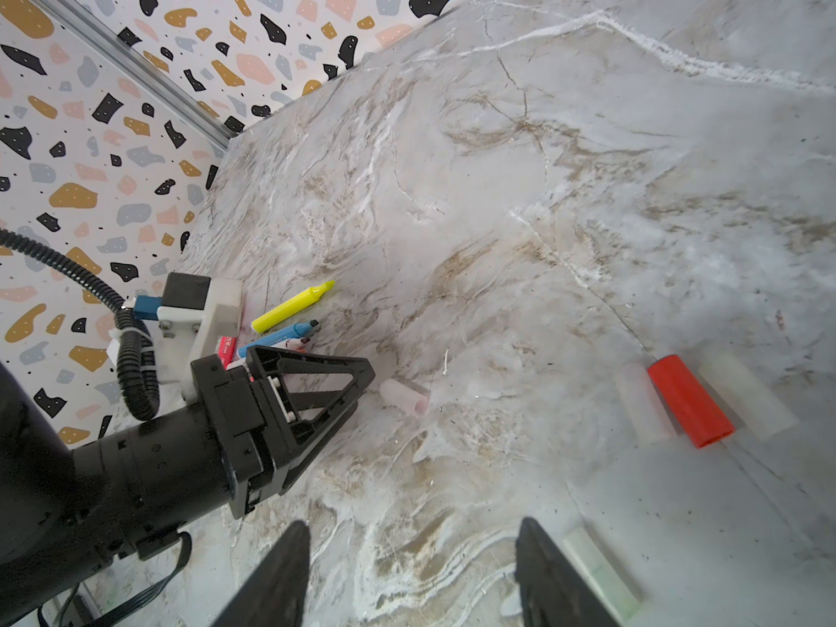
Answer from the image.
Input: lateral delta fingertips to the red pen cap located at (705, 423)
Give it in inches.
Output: Right: 5.0 in
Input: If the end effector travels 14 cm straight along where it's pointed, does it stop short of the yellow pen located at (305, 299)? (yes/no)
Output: Yes
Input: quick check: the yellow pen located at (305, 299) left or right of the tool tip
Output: Left
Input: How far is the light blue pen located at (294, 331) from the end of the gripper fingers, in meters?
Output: 0.303 m
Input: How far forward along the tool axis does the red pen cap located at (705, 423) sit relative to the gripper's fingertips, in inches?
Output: 2.6 in
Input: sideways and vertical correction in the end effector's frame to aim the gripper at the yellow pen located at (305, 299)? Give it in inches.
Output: Left: 4.5 in; down: 2.2 in
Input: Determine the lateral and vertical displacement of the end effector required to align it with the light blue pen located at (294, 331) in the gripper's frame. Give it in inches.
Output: Left: 4.8 in; down: 3.1 in
